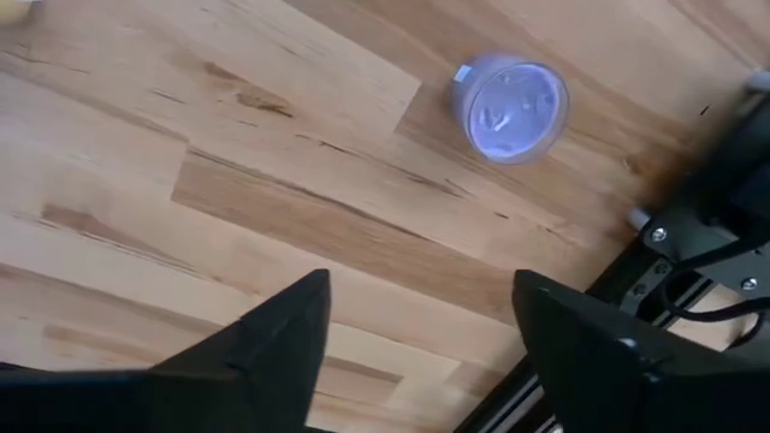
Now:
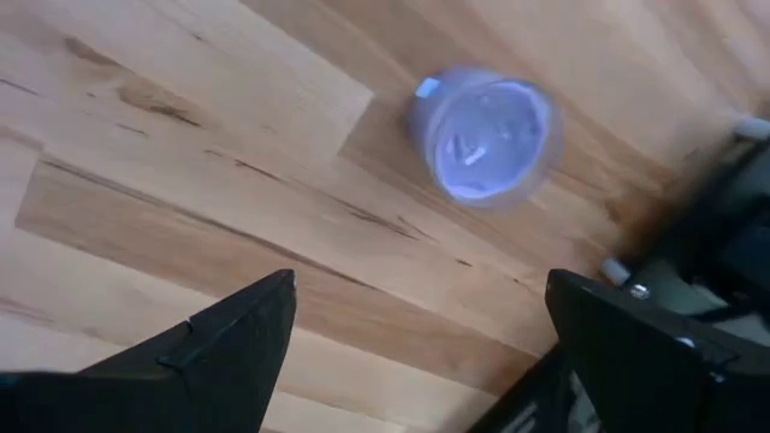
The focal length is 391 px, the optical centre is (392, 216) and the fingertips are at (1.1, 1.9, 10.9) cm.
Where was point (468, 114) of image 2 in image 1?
[495, 91]
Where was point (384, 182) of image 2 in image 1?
[433, 152]
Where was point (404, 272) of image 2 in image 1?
[452, 225]
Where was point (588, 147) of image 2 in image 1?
[605, 111]
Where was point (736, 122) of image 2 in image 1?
[747, 76]
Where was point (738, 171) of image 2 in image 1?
[748, 122]
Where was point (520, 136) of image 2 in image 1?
[538, 106]
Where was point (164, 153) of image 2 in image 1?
[268, 139]
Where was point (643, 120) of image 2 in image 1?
[654, 83]
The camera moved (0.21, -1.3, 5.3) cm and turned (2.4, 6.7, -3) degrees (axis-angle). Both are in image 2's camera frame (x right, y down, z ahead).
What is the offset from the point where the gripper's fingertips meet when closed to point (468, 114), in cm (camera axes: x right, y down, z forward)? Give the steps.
Match in image 1: (495, 91)
Lens distortion: small
With the camera's turn undone = (495, 91) rotated by (-2.4, -6.7, 3) degrees = (452, 116)
Shift in x = 452 - 468 = -16 px
Pixels from centre = 452 - 392 = 60 px
Depth = (focal length · move right - pixels from centre · move ahead) / shift = (391 · 0.21 - 60 · 5.3) / (-16) = (82.11 - 318) / (-16) = -235.89 / (-16) = 14.7 cm
Right of the camera = (x - centre x) · depth / focal length = (468 - 392) · 14.7 / 391 = 2.9 cm
Down from the camera = (y - centre y) · depth / focal length = (114 - 216) · 14.7 / 391 = -3.8 cm
Offset = (right, down, depth) - fingertips = (2.9, -3.8, 14.7) - (1.1, 1.9, 10.9) = (1.8, -5.7, 3.8) cm
If I closed now, would that point be between the fingertips? no
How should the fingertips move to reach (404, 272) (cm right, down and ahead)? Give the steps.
Match in image 1: (452, 225)
Lens distortion: small
With the camera's turn undone = (452, 225) rotated by (-2.4, -6.7, 3) degrees = (405, 243)
Shift in y = 243 - 272 = -29 px
Pixels from centre = 243 - 216 = 27 px
Depth = (focal length · move down - pixels from centre · move ahead) / shift = (391 · (-1.3) - 27 · 5.3) / (-29) = (-508.3 - 143.1) / (-29) = -651.4 / (-29) = 22.5 cm
Right of the camera = (x - centre x) · depth / focal length = (404 - 392) · 22.5 / 391 = 0.7 cm
Down from the camera = (y - centre y) · depth / focal length = (272 - 216) · 22.5 / 391 = 3.2 cm
Offset = (right, down, depth) - fingertips = (0.7, 3.2, 22.5) - (1.1, 1.9, 10.9) = (-0.4, 1.3, 11.6) cm
If I closed now, would that point be between the fingertips? no
